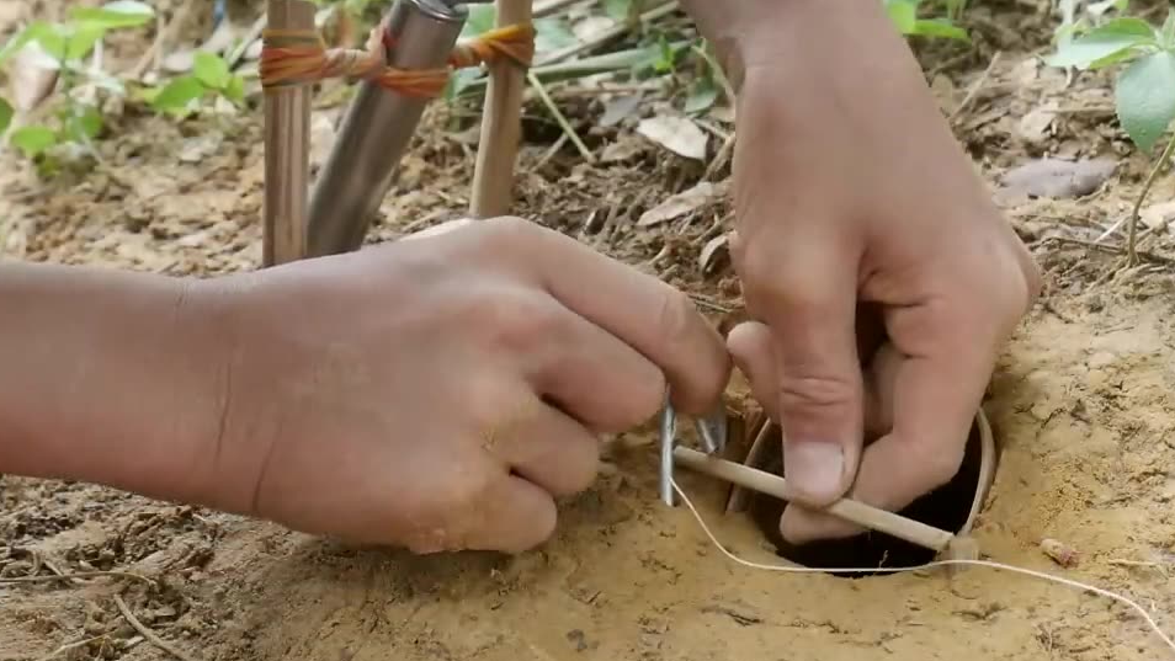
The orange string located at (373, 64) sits 67.1 cm from the camera.
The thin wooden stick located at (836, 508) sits 59.7 cm from the camera.
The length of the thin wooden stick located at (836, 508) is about 8.7 cm.
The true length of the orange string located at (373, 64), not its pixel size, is 9.1 cm.
